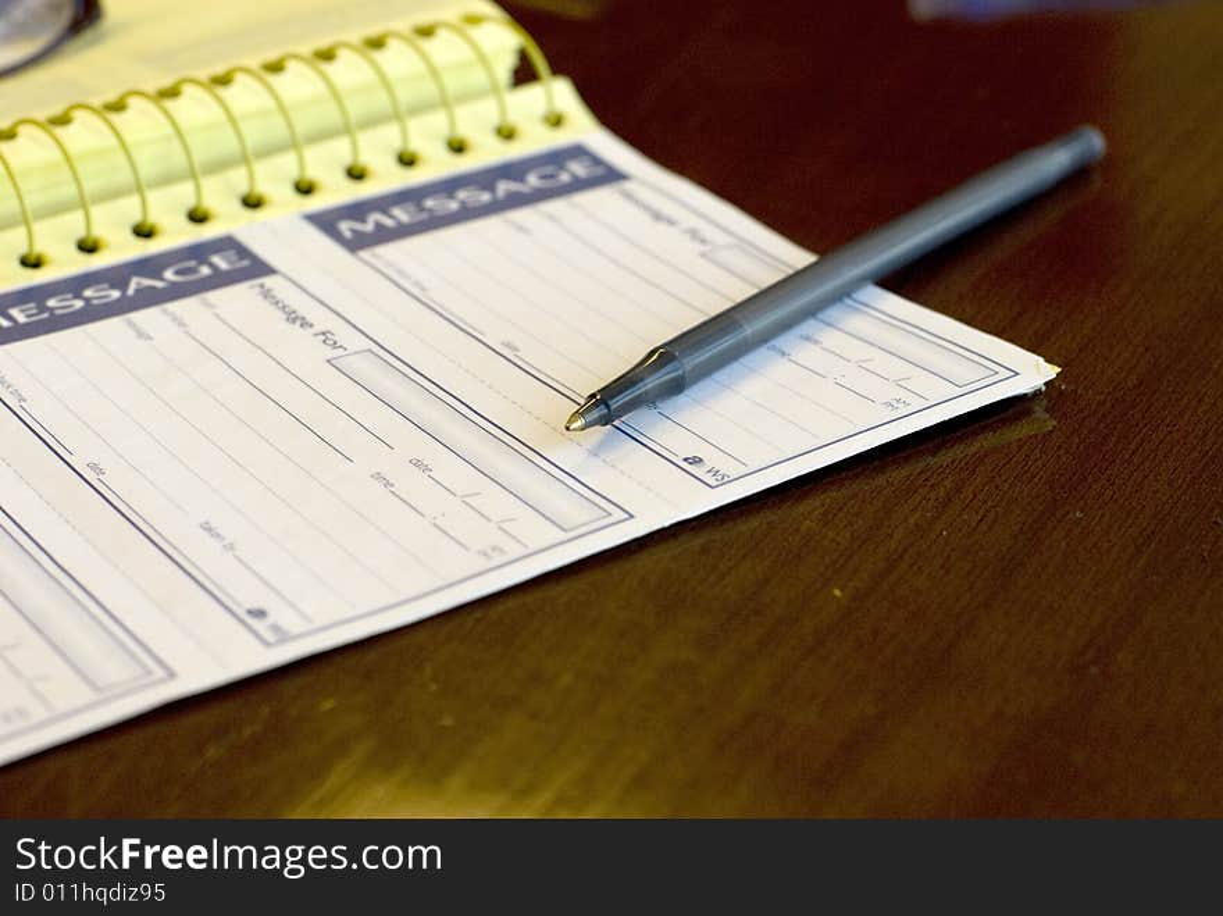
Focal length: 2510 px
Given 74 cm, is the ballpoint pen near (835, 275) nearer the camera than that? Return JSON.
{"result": true}

